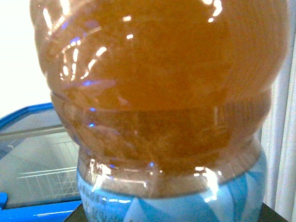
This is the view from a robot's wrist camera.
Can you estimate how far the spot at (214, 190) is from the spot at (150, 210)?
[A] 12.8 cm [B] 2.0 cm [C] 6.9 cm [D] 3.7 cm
D

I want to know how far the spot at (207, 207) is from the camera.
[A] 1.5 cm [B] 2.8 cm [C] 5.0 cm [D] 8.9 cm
D

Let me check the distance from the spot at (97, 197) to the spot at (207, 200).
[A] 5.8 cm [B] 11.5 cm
A

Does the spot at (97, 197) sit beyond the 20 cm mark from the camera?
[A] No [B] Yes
A

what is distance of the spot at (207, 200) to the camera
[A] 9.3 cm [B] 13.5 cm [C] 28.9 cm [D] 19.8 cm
A

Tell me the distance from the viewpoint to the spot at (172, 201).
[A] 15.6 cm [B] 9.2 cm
B

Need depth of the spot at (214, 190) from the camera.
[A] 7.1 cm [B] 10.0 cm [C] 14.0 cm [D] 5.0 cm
B

